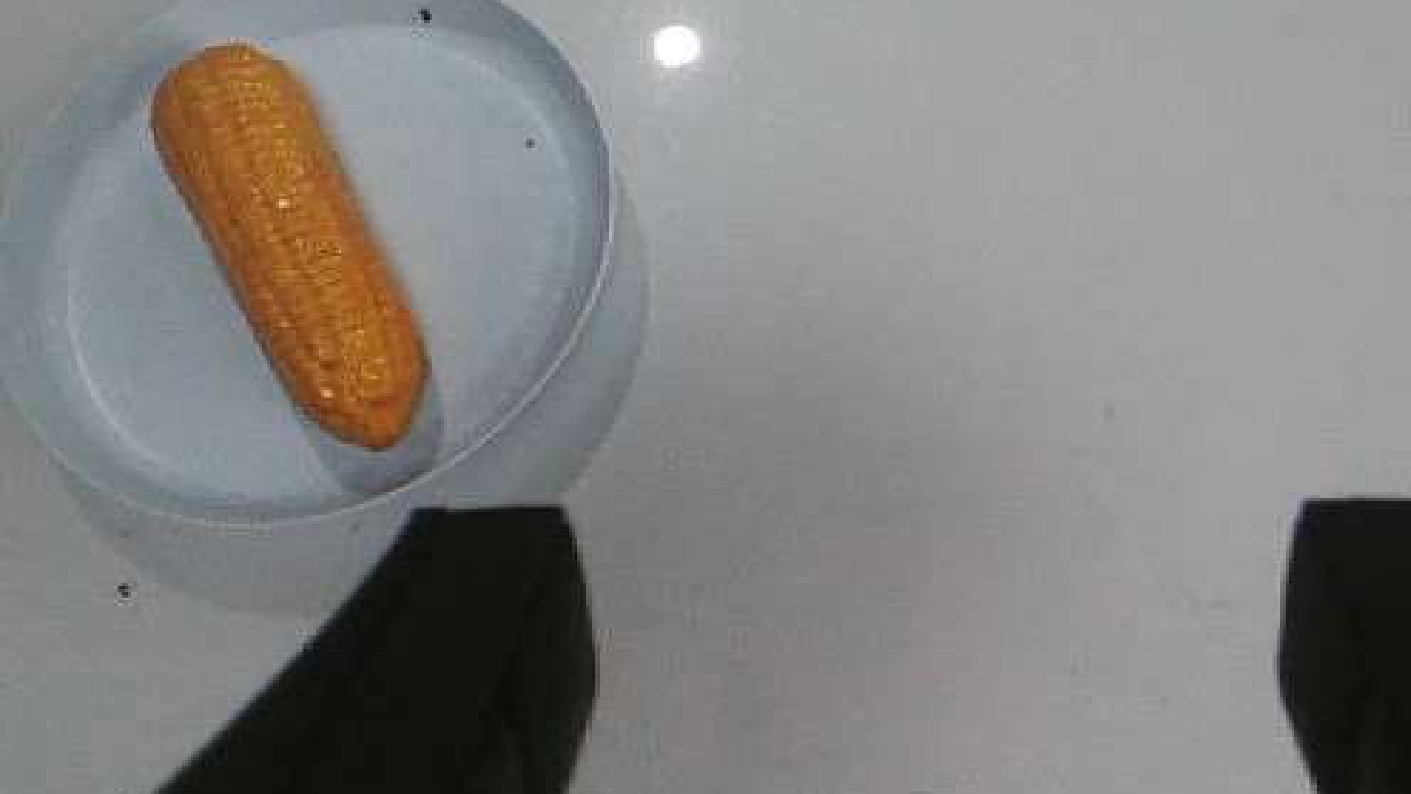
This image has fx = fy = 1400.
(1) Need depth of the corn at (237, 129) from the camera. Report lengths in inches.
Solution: 16.1in
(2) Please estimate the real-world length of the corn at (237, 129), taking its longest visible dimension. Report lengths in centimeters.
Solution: 13.0cm
